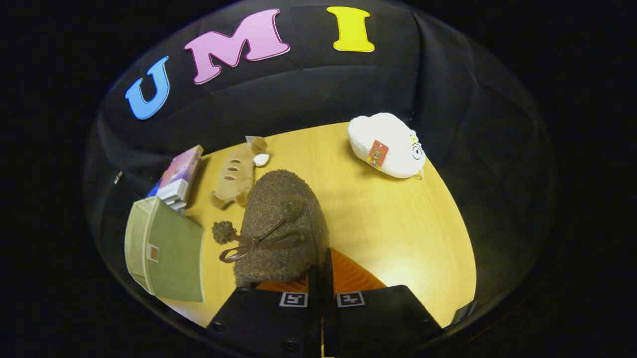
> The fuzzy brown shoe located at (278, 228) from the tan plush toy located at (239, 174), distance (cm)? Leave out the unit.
30.7
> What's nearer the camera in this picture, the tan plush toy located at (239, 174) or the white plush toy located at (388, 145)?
white plush toy
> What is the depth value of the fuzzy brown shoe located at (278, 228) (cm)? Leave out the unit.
12.1
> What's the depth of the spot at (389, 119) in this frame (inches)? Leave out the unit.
12.0
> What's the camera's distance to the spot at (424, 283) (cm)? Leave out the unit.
19.7
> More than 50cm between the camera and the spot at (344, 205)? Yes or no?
No.
